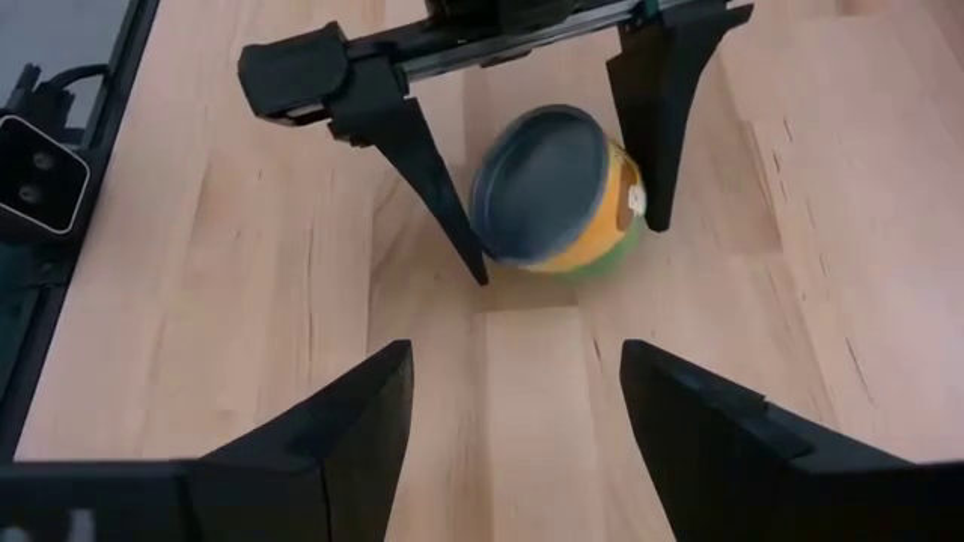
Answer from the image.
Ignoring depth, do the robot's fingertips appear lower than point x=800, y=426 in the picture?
no
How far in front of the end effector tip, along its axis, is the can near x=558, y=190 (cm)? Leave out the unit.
8.2
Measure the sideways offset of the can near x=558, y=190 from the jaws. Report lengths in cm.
right by 1.8
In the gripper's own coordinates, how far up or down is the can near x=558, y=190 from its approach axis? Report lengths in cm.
up by 2.2
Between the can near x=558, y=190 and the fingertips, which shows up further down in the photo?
the fingertips
